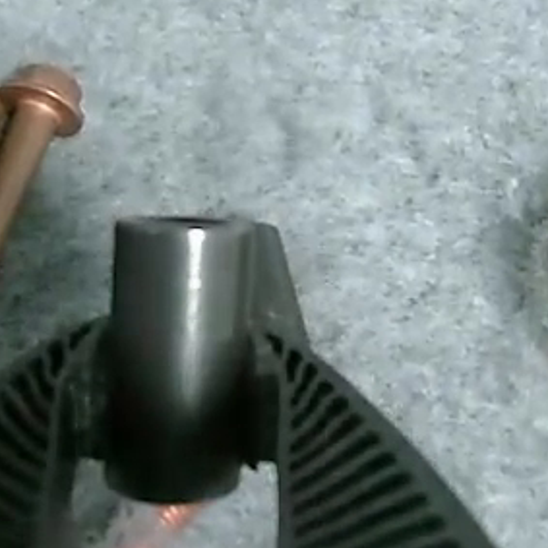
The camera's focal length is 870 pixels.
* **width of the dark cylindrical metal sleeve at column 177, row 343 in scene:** 0.8 inches
